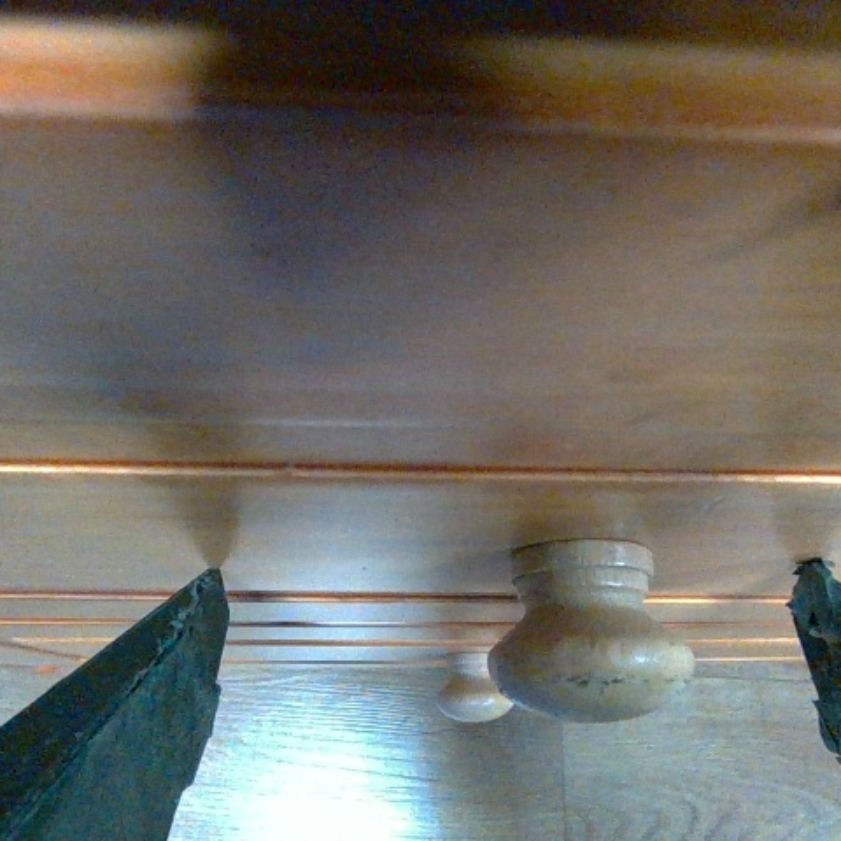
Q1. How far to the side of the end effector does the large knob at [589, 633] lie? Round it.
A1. 0.01 m to the right

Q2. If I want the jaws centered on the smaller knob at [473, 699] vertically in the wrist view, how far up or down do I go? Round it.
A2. 0.12 m down

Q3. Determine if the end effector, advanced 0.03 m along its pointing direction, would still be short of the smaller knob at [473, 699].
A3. Yes

